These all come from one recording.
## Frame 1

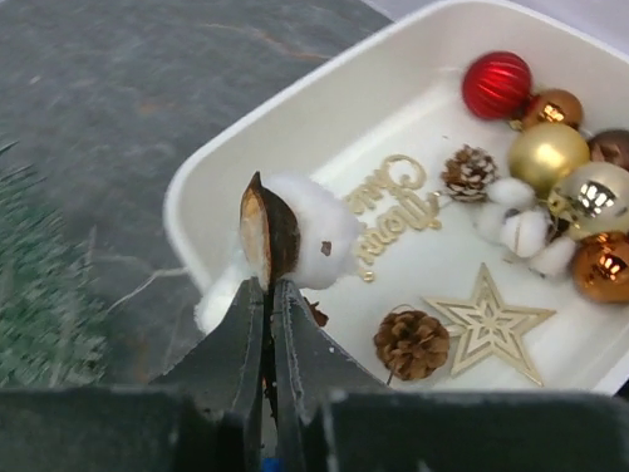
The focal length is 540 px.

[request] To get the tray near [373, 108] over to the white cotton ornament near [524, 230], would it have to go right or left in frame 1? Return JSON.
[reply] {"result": "right"}
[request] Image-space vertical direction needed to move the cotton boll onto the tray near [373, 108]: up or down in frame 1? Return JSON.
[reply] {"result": "up"}
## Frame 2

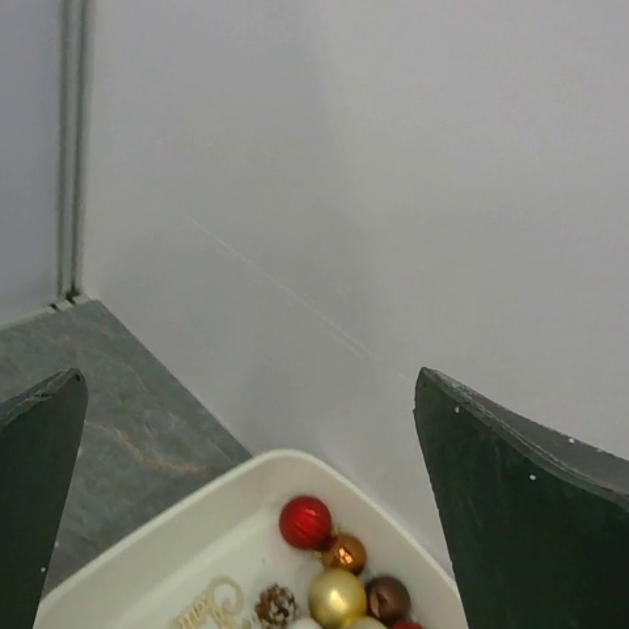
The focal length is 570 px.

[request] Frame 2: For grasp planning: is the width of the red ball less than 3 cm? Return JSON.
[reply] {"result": false}
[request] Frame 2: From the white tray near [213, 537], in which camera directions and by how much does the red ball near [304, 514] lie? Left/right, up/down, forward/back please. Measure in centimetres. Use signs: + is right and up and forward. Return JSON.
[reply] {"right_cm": 9.7, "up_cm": 2.6, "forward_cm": -0.1}
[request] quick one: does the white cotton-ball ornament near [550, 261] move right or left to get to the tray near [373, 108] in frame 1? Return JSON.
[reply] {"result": "left"}
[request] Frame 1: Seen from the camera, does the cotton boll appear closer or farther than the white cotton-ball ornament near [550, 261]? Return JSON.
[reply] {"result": "closer"}
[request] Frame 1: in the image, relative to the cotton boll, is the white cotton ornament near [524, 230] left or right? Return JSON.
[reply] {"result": "right"}
